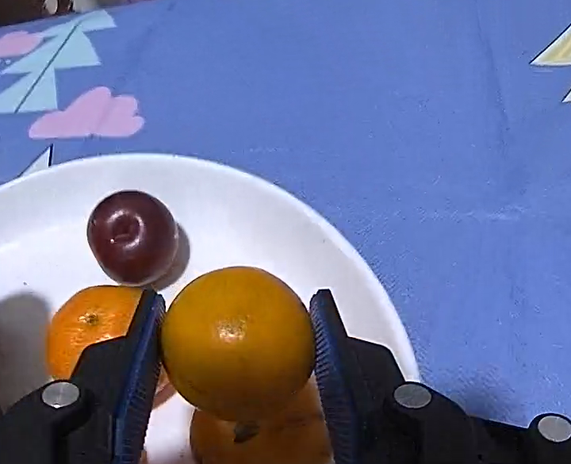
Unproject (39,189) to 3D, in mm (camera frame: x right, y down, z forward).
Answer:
(-122, -19, 220)

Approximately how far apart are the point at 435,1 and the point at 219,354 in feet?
1.105

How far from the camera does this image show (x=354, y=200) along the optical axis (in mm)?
236

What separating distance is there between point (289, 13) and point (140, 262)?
0.241 meters

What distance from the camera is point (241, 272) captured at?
0.369 ft

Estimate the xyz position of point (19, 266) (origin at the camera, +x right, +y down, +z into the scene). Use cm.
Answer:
(-13.1, 2.0, 21.6)

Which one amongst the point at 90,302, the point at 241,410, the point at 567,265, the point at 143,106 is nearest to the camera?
the point at 241,410

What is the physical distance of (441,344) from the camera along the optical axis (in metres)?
0.187

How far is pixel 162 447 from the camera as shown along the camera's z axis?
0.165 meters

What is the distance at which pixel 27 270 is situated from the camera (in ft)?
0.707

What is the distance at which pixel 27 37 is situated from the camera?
38.5 cm

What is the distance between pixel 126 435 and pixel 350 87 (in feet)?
0.833

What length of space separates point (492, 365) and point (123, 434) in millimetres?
154

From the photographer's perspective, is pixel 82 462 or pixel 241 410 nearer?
pixel 82 462

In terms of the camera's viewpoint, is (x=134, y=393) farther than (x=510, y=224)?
No

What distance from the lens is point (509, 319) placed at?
189 millimetres

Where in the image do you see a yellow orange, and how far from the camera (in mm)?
[237, 342], 101 mm

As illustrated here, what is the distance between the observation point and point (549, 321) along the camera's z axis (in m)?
0.185
